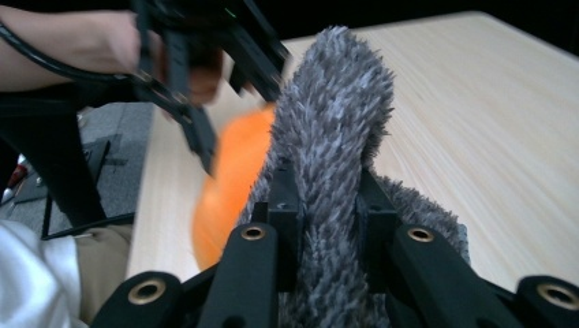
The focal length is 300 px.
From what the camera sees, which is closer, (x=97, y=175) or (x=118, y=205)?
(x=118, y=205)

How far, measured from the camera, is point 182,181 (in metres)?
0.305

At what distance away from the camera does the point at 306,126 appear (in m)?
0.084

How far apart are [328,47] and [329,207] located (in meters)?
0.049

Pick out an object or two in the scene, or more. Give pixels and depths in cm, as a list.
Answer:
- grey fur (331, 157): 7.9 cm

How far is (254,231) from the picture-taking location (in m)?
0.068

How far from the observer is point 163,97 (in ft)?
0.566

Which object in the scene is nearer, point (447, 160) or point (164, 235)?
point (164, 235)

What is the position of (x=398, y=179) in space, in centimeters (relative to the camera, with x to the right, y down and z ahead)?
(10.6, 1.5, 28.8)

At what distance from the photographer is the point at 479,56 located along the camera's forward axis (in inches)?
17.73

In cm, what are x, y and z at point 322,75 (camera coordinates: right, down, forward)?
(1.0, -2.6, 8.7)

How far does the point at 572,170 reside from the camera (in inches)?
11.18

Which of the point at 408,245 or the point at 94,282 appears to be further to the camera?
the point at 94,282

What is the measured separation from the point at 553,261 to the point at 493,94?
0.232 metres

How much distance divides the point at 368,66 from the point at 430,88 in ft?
1.179

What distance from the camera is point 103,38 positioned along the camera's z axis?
0.263m

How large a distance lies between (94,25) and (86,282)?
0.257 metres

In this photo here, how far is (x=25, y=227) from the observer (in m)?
0.334
